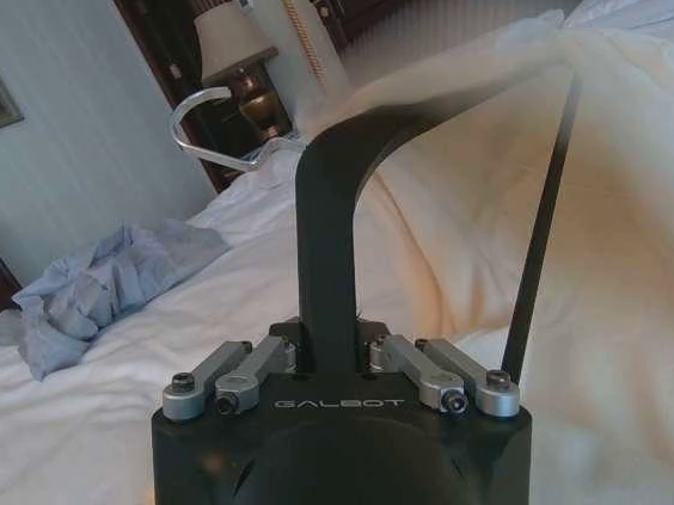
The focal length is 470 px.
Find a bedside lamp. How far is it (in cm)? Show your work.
Pixel: (234, 44)
Edges: (229, 3), (248, 120)
Size in the image = √((248 − 229)² + (120 − 3)²) = 119 px
Actual size ≈ 58.2 cm
Depth = focal length × actual size / size in the image = 470 × 58.2 / 119 = 229.9 cm
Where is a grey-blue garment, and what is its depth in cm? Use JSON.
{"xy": [89, 289], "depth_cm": 76.8}
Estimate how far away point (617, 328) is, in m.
0.276
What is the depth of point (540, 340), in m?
0.287
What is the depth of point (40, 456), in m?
0.462
